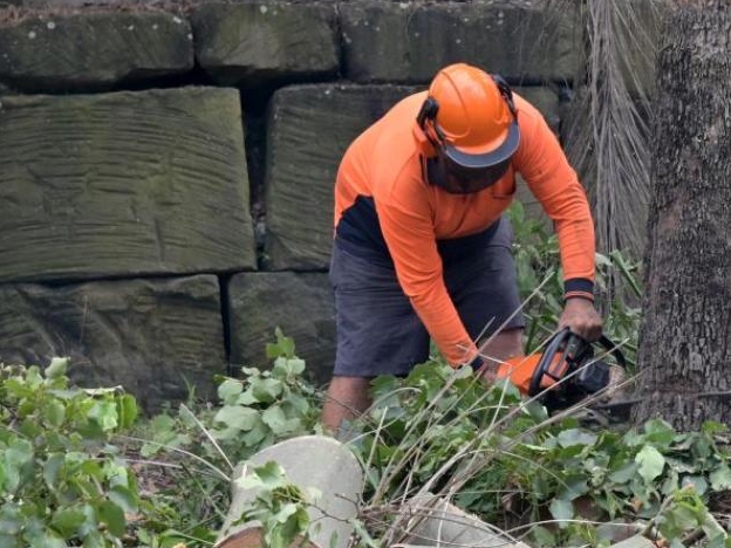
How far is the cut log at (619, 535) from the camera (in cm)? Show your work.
Endpoints: (595, 537), (643, 525)
True span: about 15.4 cm
Span in pixels = sqrt((643 - 595)^2 + (537 - 525)^2) = 49 px
Focal length: about 3350 px
Depth = focal length * true span / span in pixels = 3350 * 15.4 / 49 = 1052.9 cm
